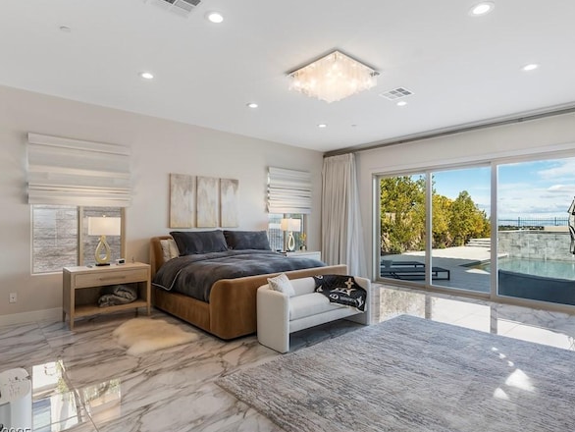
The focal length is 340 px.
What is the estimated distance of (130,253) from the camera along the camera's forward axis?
183 inches

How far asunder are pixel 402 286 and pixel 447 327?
8.10 feet

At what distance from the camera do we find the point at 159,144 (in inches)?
194

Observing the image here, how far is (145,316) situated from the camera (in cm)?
425

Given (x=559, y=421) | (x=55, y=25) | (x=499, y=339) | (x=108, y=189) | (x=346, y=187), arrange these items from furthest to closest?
(x=346, y=187), (x=108, y=189), (x=499, y=339), (x=55, y=25), (x=559, y=421)

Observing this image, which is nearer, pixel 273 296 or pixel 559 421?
pixel 559 421

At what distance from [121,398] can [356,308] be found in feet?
7.63

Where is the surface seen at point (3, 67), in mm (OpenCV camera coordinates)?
(-2804, -1468, 3311)

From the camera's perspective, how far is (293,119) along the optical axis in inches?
198

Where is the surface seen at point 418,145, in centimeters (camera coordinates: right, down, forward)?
(231, -124, 606)

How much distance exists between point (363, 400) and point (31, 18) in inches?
143

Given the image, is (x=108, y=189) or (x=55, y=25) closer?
(x=55, y=25)

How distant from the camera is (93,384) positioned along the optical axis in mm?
2504

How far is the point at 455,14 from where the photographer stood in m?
2.47

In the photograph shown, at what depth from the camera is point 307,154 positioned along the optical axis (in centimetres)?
708

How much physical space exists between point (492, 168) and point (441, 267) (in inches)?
72.4

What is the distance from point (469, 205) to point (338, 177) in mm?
2481

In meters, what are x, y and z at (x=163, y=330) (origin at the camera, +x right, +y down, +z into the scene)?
(-1.34, 1.23, 3.69)

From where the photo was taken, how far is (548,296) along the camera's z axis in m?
4.82

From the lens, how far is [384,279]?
6.66 metres

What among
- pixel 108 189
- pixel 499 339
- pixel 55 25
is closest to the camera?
pixel 55 25

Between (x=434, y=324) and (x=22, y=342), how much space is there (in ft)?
14.3

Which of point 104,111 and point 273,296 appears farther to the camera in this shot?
point 104,111
